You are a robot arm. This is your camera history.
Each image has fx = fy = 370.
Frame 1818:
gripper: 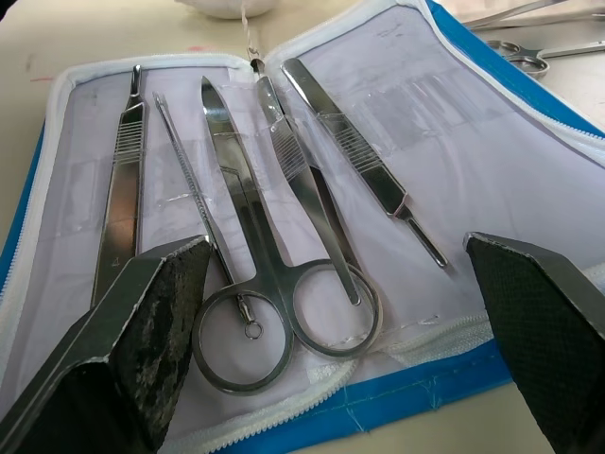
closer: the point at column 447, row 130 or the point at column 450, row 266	the point at column 450, row 266
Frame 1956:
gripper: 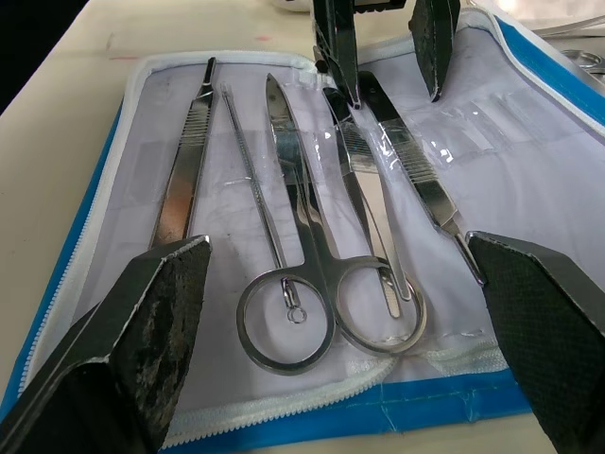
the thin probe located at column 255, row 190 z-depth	4.9 in
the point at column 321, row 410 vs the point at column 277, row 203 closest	the point at column 321, row 410
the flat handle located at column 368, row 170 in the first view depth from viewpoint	4.6 in
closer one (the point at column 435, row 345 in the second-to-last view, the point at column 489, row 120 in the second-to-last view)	the point at column 435, row 345 in the second-to-last view
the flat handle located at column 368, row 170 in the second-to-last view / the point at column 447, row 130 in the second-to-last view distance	1.2 in
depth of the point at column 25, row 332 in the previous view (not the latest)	3.7 in
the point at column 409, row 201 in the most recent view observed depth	4.5 in
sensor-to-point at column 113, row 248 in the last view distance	4.3 in
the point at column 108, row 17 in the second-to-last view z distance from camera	9.9 in
